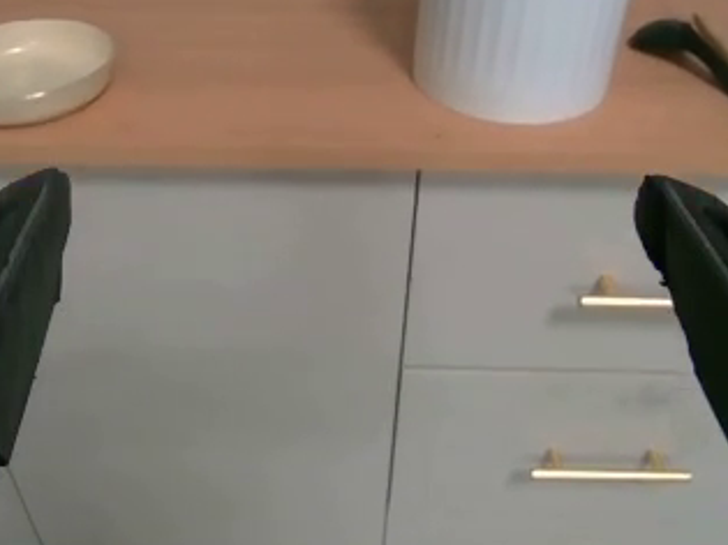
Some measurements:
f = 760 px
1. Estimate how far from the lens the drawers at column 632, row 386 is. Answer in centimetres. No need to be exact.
around 68 centimetres
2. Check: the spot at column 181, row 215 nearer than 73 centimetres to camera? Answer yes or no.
yes
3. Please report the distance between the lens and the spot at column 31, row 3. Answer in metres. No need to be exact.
around 0.66 metres
